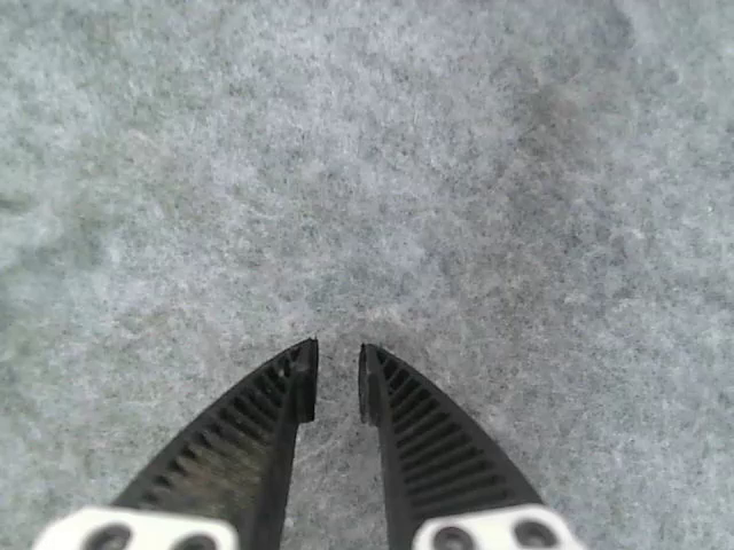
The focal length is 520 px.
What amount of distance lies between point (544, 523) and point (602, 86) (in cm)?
12.5

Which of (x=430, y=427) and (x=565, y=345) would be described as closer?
(x=430, y=427)

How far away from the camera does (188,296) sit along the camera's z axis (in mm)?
130

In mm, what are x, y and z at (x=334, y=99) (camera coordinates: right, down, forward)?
(-11, -48, 139)

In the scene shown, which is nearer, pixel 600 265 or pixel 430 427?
pixel 430 427

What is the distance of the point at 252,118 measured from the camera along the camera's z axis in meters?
0.136

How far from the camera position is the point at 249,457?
8.9 centimetres

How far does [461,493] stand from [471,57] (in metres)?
0.115

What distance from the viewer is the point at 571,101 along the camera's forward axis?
0.148 metres

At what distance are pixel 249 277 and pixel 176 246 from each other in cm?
2.0

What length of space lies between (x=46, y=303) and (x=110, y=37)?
0.226ft

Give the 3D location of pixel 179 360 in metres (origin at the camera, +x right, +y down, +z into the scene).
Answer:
(-0.049, 0.021, 0.129)

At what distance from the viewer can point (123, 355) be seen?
12.7 centimetres

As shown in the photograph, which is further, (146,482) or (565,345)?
(565,345)

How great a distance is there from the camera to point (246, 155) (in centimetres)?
13.5

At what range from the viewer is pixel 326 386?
0.133 metres

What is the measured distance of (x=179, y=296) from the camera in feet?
0.426

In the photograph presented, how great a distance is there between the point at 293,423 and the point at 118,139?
84mm

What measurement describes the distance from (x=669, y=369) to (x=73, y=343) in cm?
15.8

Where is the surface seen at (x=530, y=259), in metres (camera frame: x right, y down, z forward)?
(0.043, -0.005, 0.144)

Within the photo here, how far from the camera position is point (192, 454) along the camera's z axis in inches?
3.53
